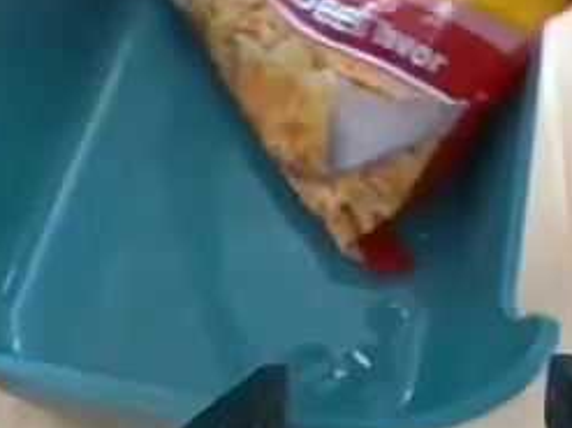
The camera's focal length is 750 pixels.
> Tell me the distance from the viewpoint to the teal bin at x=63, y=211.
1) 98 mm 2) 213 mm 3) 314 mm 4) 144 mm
2
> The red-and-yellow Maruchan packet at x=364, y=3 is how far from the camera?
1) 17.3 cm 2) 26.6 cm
1
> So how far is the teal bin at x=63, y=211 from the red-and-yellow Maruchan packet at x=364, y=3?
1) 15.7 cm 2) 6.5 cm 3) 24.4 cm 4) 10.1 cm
4
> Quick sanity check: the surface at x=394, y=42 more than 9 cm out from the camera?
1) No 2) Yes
2
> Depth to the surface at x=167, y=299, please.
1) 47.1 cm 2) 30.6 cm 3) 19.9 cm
3
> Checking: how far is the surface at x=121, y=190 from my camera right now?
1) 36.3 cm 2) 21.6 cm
2
